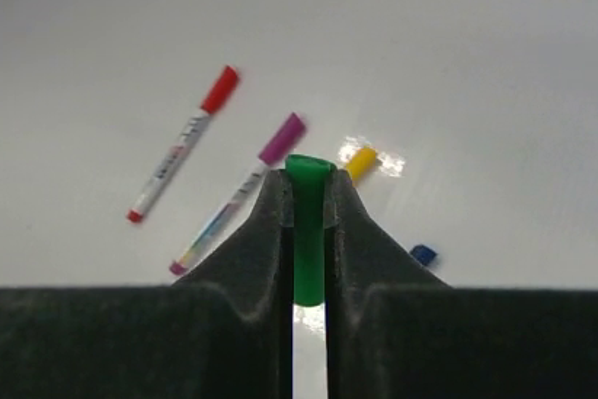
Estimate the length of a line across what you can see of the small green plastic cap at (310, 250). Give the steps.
True size ≈ 3.6 cm
Endpoints: (310, 156), (310, 306)
Apparent size = 306 − 156 = 150 px
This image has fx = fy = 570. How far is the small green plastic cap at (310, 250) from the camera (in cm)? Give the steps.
Depth = focal length × true size / apparent size = 570 × 3.6 / 150 = 13.7 cm
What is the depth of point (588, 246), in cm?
31.4
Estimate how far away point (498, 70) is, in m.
0.384
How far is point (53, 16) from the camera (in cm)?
60.2
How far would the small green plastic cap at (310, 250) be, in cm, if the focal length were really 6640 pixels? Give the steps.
Depth = focal length × true size / apparent size = 6640 × 3.6 / 150 = 159.4 cm
